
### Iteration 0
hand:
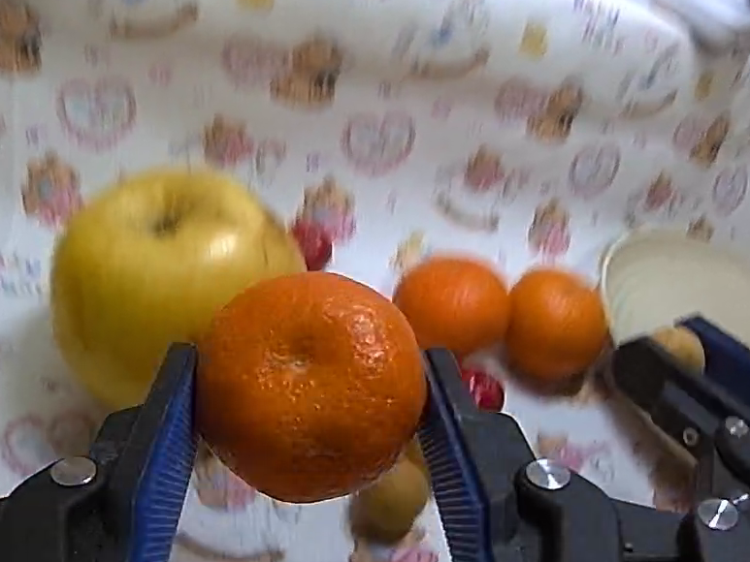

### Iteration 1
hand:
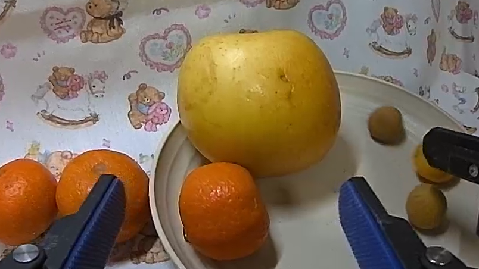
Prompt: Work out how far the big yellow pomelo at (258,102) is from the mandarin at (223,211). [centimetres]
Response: 5.0

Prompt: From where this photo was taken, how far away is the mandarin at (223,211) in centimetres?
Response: 14.6

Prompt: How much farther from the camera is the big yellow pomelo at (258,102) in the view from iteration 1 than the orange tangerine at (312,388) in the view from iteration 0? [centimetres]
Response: 6.5

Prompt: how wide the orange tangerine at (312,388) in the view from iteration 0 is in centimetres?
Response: 4.1

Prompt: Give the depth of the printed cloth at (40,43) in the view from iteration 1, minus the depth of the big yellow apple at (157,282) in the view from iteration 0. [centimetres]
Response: 4.8

